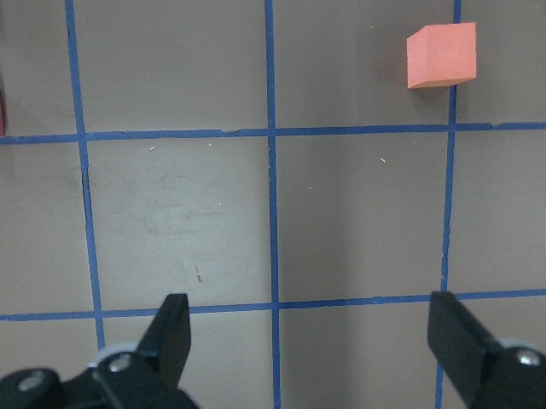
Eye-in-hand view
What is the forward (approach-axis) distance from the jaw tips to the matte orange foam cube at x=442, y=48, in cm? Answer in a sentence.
Ignoring sideways offset, the matte orange foam cube at x=442, y=48 is ahead of the fingertips along the approach axis by 33.4 centimetres.

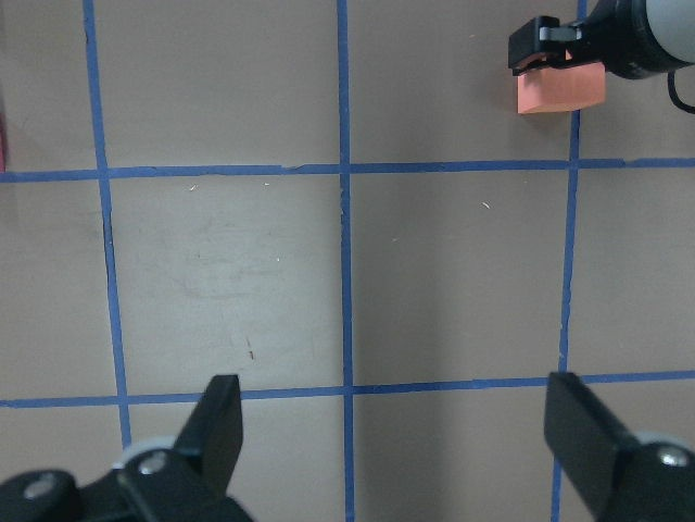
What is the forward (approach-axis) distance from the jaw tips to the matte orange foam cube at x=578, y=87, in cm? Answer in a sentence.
Ignoring sideways offset, the matte orange foam cube at x=578, y=87 is ahead of the fingertips along the approach axis by 33.4 centimetres.

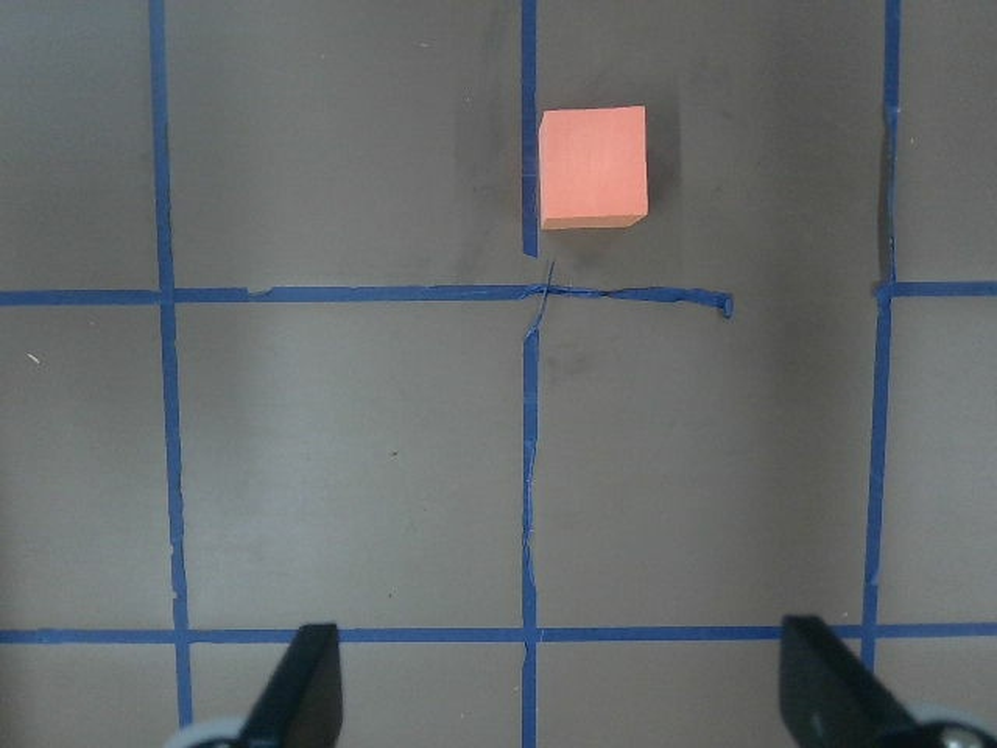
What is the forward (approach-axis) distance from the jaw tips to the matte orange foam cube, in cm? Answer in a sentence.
Ignoring sideways offset, the matte orange foam cube is ahead of the fingertips along the approach axis by 27.3 centimetres.

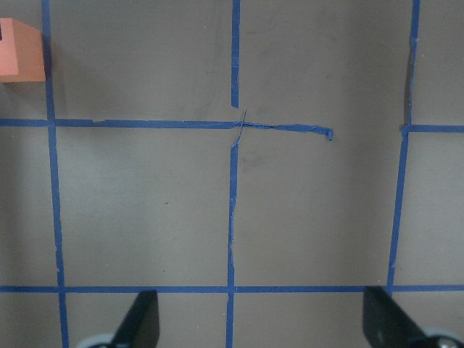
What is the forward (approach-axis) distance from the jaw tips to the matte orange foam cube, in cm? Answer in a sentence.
Ignoring sideways offset, the matte orange foam cube is ahead of the fingertips along the approach axis by 24.4 centimetres.

